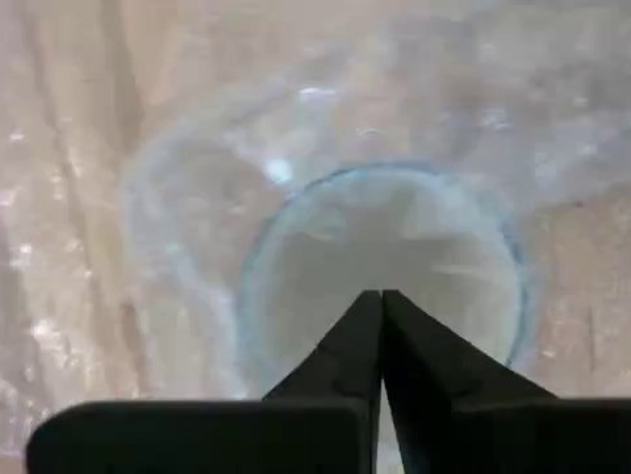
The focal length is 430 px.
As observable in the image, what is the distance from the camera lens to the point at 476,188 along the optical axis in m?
0.216

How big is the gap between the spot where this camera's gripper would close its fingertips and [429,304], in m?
0.123

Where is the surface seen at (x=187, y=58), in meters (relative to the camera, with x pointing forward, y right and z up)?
(0.219, -0.064, 0.089)

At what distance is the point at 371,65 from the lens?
0.213m

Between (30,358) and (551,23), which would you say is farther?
(30,358)

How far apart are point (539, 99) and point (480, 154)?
0.132 feet

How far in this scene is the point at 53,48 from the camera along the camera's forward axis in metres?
0.223

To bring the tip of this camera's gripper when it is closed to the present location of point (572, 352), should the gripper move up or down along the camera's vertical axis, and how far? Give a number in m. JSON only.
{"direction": "down", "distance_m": 0.044}

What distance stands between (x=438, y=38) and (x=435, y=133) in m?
0.046

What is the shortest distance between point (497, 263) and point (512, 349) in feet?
0.160

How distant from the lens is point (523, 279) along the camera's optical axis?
22.0 centimetres

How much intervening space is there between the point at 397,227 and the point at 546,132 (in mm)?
90

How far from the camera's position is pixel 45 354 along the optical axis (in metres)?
0.245

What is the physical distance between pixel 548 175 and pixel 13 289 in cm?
29.2

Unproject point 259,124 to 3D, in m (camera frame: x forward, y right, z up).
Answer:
(0.221, -0.028, 0.057)

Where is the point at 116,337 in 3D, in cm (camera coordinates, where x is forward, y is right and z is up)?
(24.1, -10.9, -5.5)

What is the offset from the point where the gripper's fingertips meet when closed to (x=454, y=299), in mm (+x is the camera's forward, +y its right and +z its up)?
(113, 55, -14)

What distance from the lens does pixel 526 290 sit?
22.1cm

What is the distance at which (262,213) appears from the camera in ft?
0.742

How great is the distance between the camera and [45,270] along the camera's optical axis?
0.239 metres

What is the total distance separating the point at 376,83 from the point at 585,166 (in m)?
0.116

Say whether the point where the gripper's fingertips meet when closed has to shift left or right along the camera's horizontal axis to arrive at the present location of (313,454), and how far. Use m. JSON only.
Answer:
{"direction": "left", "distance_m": 0.019}

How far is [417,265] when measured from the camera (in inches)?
8.66
